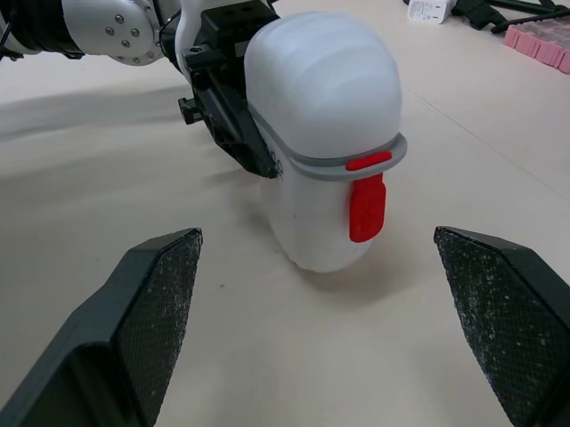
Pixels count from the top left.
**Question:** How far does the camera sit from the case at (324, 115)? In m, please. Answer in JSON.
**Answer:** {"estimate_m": 0.11}

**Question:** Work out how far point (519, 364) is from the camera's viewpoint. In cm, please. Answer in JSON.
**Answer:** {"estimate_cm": 7}

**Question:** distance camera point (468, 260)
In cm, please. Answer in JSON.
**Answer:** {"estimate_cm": 9}

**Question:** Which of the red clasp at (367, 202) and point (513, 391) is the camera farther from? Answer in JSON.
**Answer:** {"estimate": "red clasp at (367, 202)"}

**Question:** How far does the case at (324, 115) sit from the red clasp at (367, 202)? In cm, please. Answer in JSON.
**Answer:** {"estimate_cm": 4}

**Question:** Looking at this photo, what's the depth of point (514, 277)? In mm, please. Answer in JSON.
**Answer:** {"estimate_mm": 68}

